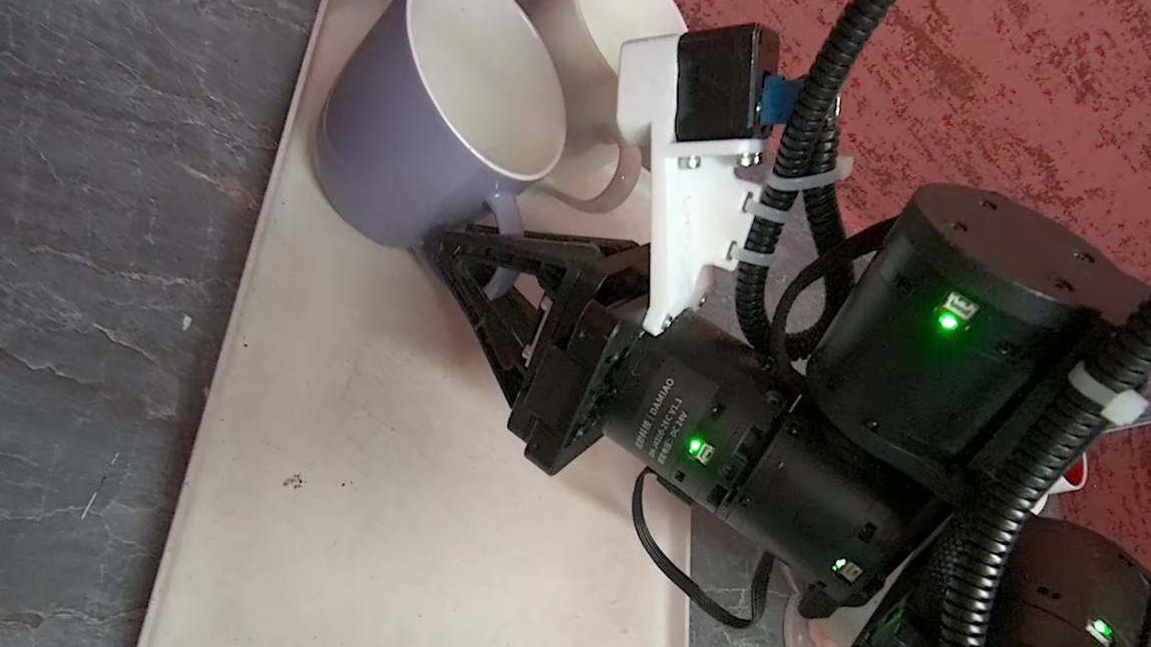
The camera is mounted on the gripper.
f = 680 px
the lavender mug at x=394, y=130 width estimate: 4.6 in
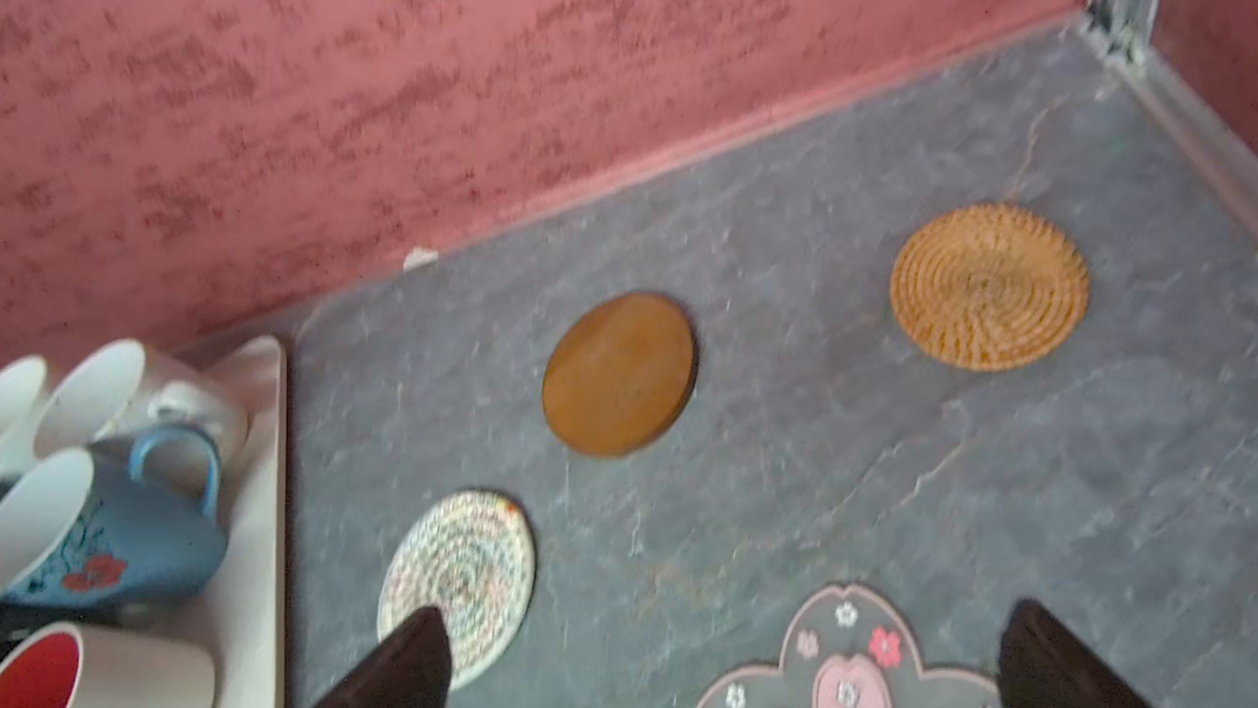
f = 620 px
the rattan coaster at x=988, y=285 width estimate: 4.2 in
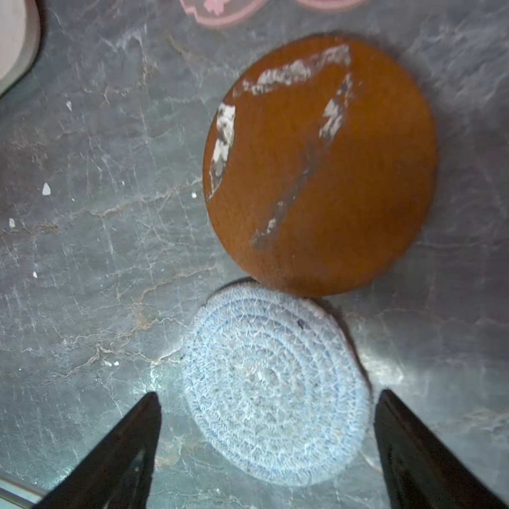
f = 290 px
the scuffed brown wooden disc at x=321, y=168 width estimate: 4.2 in
